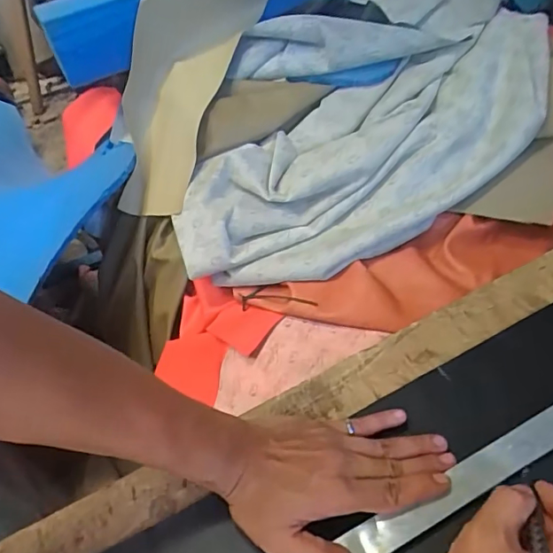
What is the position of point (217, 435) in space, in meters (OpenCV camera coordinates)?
(-0.044, 0.117, 0.369)

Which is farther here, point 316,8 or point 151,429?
point 316,8

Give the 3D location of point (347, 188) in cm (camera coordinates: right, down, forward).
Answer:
(10.5, -13.0, 73.5)

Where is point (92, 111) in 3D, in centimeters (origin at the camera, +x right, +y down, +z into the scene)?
(-44.1, -39.6, 118.7)

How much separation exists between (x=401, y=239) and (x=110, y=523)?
0.508 metres

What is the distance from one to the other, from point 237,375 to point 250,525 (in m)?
0.313

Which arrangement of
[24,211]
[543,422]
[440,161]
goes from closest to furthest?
[543,422] → [440,161] → [24,211]

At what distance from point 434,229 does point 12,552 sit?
63.2 centimetres

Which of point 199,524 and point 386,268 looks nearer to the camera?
point 199,524

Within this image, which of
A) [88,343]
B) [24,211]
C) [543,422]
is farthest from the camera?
[24,211]

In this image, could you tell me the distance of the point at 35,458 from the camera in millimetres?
816

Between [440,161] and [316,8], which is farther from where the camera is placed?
[316,8]

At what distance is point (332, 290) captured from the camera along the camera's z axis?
26.60 inches

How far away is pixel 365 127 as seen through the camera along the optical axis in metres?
0.766

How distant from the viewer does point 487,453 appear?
0.404 meters

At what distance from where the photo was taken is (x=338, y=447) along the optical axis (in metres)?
0.383

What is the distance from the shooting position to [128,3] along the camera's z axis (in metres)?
0.771

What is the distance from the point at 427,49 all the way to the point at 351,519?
0.729 m

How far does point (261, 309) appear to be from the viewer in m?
0.697

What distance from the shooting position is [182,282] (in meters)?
0.812

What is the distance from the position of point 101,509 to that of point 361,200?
0.528 metres

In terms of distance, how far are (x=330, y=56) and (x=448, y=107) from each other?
0.203 metres

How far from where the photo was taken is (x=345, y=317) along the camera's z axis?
0.659m
